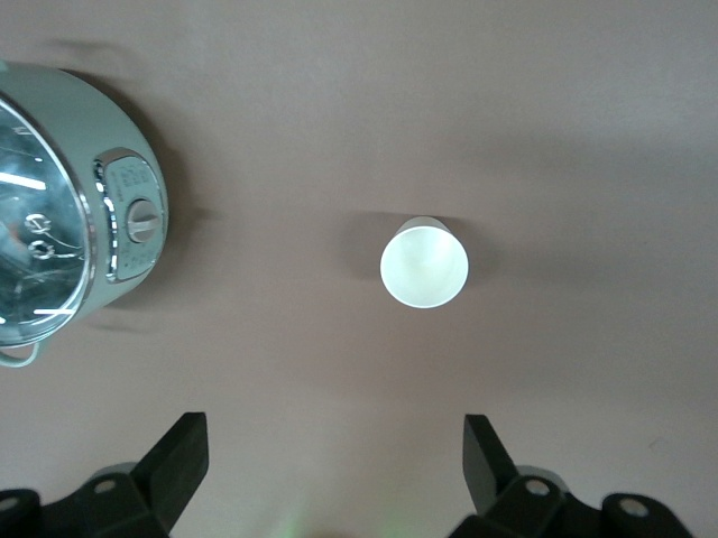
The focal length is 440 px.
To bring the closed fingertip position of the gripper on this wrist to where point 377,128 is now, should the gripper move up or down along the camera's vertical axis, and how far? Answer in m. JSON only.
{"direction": "up", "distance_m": 0.205}

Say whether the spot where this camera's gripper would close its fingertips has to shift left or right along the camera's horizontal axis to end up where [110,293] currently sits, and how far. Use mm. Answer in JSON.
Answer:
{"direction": "left", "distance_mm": 230}

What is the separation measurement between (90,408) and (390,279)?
0.488 m

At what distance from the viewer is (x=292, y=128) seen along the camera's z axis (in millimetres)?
436

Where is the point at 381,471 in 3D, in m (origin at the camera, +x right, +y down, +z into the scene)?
(0.026, 0.266, 0.583)

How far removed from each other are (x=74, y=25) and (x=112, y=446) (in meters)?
0.538

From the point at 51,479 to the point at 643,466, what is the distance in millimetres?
838

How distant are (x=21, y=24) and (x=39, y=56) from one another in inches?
1.16

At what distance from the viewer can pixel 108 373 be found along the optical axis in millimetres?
575

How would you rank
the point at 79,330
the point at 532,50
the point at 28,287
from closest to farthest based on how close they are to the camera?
the point at 532,50, the point at 28,287, the point at 79,330

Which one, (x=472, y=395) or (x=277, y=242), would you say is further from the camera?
(x=472, y=395)

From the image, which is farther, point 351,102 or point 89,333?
point 89,333

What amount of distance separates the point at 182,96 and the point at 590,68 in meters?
0.391

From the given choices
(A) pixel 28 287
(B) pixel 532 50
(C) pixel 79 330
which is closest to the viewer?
(B) pixel 532 50

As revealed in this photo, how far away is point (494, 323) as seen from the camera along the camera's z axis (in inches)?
19.22

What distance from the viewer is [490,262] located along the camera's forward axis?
463mm

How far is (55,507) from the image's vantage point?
0.106 metres

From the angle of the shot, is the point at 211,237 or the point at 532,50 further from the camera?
the point at 211,237

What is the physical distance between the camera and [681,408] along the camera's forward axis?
500 mm

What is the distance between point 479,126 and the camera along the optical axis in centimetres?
41.6

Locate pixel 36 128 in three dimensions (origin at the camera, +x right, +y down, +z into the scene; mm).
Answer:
(-244, -109, 323)

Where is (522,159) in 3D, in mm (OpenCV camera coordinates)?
(156, -111, 423)

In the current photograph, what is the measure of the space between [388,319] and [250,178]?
0.714 ft

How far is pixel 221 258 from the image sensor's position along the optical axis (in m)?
0.496

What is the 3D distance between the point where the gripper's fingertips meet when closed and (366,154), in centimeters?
32.9

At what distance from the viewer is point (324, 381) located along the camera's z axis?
21.29 inches

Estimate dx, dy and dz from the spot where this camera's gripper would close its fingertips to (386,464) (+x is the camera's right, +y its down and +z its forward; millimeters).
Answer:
(42, 192, 413)
